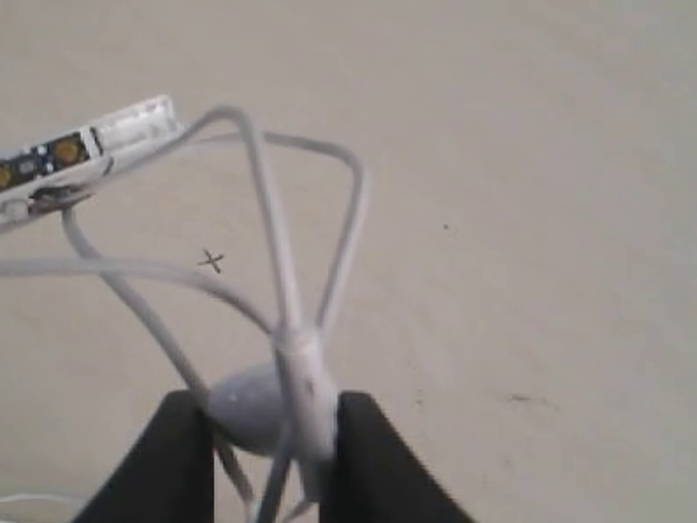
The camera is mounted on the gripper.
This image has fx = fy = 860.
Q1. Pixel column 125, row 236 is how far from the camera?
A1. Depth: 281 millimetres.

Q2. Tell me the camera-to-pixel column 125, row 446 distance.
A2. Maybe 252 millimetres.

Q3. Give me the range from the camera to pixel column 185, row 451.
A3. Somewhere near 94 millimetres.

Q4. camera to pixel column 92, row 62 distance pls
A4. 309 millimetres.

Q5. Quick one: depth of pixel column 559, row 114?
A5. It's 341 millimetres away.

